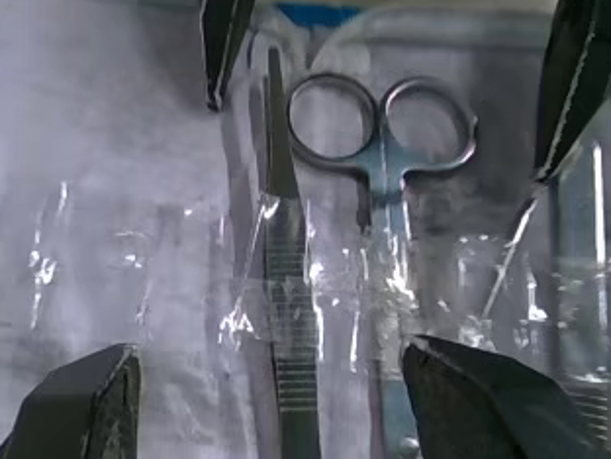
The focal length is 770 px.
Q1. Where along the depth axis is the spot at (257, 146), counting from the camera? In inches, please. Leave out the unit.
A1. 6.8

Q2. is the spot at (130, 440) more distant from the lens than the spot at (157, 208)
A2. no

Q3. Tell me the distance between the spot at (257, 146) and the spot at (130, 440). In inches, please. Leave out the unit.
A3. 3.6

